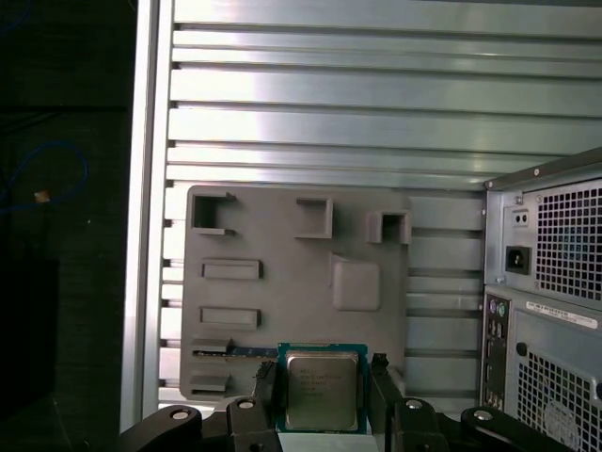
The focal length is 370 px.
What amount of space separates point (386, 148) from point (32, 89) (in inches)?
54.08

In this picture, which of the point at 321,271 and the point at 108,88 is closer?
the point at 321,271

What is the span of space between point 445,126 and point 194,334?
32.3 centimetres

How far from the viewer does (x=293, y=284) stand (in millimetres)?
364

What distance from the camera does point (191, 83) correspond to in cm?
37.7

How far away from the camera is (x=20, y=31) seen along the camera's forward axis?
49.03 inches

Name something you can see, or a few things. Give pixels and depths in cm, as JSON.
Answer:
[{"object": "cpu", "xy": [322, 388], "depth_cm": 15.1}, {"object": "grey-purple fixture", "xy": [283, 282], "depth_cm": 36.4}]

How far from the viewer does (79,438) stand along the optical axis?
1.221 m

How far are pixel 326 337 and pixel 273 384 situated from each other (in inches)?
9.50

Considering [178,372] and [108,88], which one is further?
[108,88]

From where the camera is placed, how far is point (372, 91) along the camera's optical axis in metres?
0.374

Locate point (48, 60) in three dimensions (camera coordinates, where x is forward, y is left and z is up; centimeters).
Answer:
(124.3, 84.8, 57.5)

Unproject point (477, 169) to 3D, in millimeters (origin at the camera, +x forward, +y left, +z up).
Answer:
(371, -178, 62)

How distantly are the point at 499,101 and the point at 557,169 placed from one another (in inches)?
5.59

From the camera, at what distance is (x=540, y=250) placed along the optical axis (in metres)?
0.303

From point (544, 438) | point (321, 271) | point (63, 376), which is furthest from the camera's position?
point (63, 376)

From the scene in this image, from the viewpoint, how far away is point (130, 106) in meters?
1.234

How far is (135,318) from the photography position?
0.372 meters
